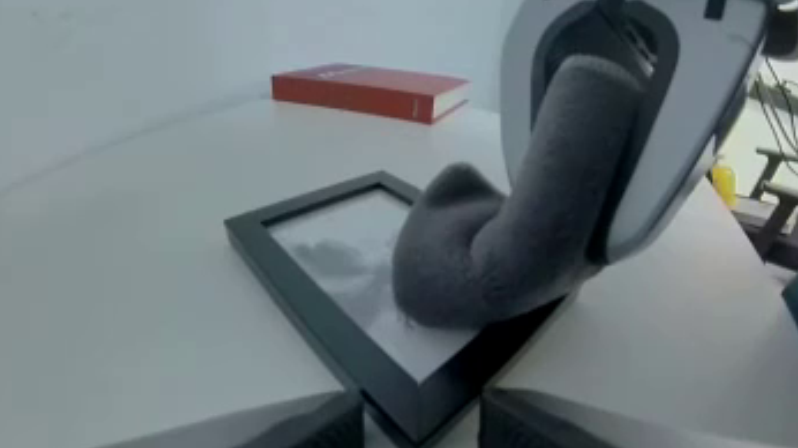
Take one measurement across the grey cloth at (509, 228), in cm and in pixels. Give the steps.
Real span ≈ 10.6 cm
Opposite edges: (410, 318), (632, 119)
Span in the image = √((632 - 410)² + (318 - 119)²) = 298 px
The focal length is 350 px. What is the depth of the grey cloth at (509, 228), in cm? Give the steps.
Depth = focal length × real span / span in the image = 350 × 10.6 / 298 = 12.4 cm
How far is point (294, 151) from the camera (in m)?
0.308
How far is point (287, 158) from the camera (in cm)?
29.2
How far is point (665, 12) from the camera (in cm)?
9.2
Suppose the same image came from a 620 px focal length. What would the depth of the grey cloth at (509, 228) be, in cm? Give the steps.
Depth = focal length × real span / span in the image = 620 × 10.6 / 298 = 22.1 cm
